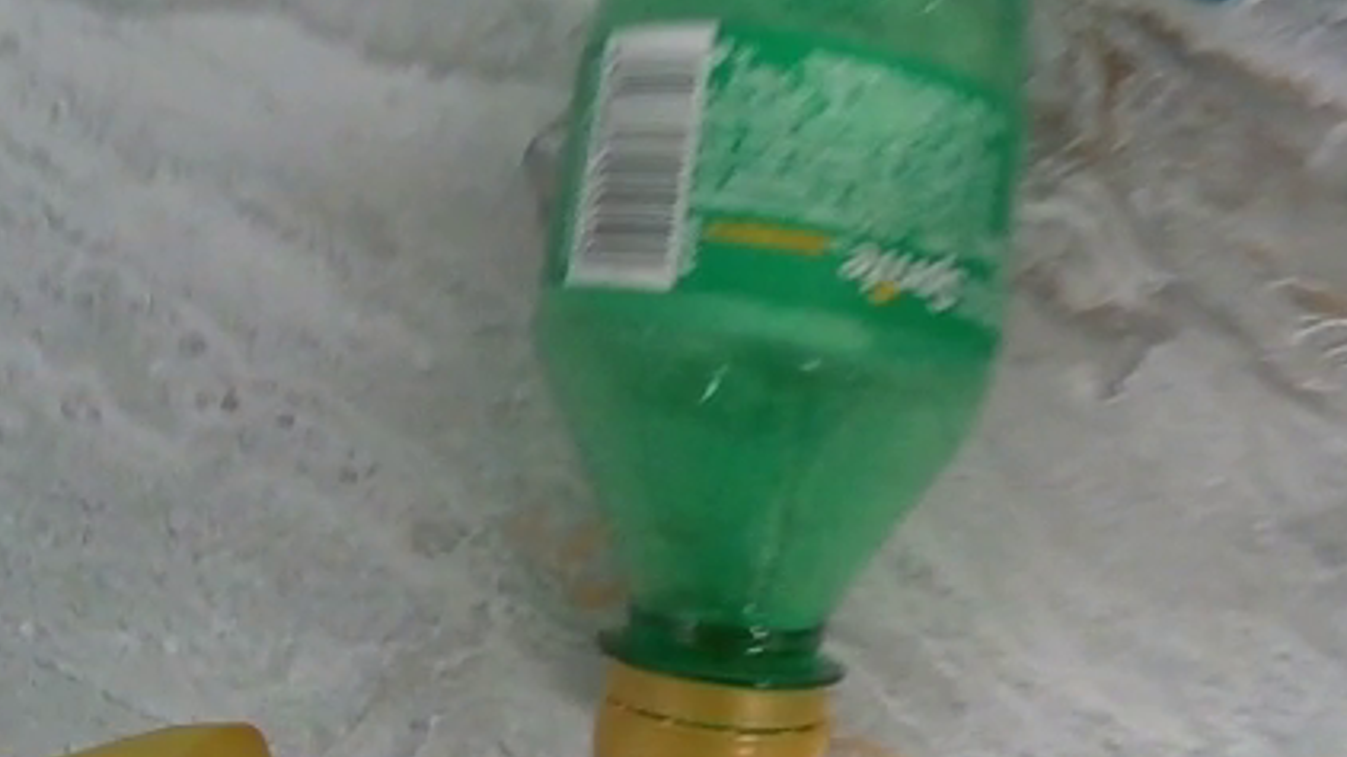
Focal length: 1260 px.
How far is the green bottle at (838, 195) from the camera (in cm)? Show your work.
Actual size ≈ 5.5 cm
Opposite edges: (565, 155), (1010, 221)
Size in the image = √((1010 − 565)² + (221 − 155)²) = 450 px
Distance = focal length × actual size / size in the image = 1260 × 5.5 / 450 = 15.4 cm
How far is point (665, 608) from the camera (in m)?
0.16
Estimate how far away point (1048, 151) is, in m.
0.21
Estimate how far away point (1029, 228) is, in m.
0.21
